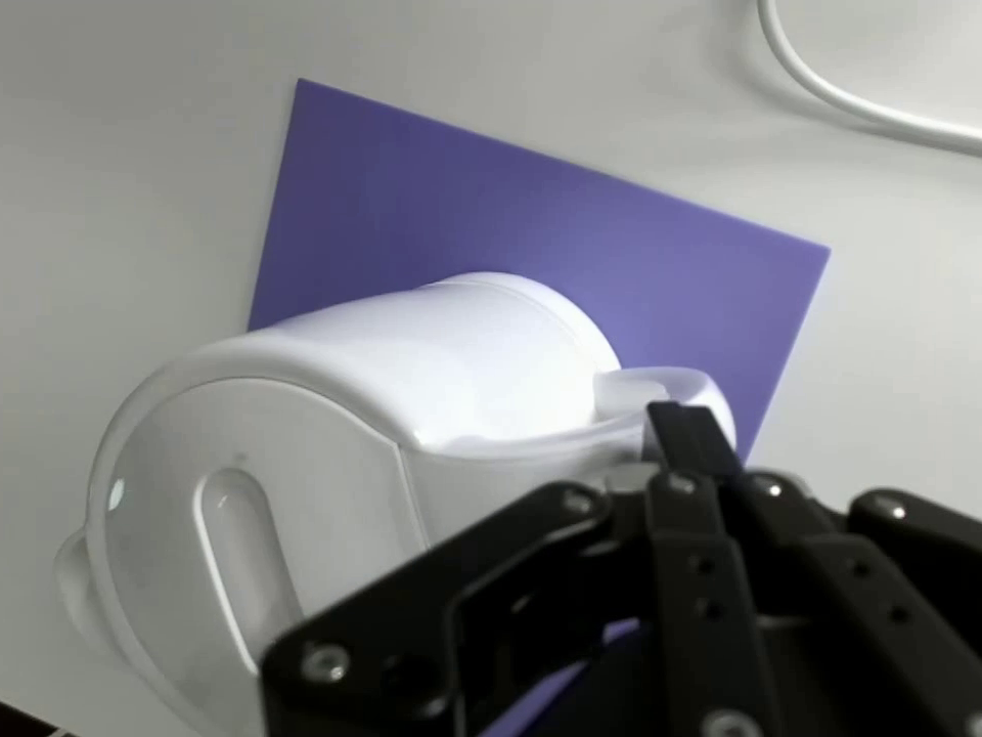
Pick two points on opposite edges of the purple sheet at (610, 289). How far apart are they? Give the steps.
True size ≈ 26.1 cm
Edge pixels: (273, 203), (794, 337)
Size in the image = √((794 - 273)² + (337 - 203)²) = 538 px
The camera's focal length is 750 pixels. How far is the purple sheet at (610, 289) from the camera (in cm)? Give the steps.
Depth = focal length · true size / size in the image = 750 · 26.1 / 538 = 36.4 cm
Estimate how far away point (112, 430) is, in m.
0.205
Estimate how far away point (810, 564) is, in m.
0.099
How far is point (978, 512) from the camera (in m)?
0.318
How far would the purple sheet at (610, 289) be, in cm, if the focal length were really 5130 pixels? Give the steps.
Depth = focal length · true size / size in the image = 5130 · 26.1 / 538 = 248.9 cm
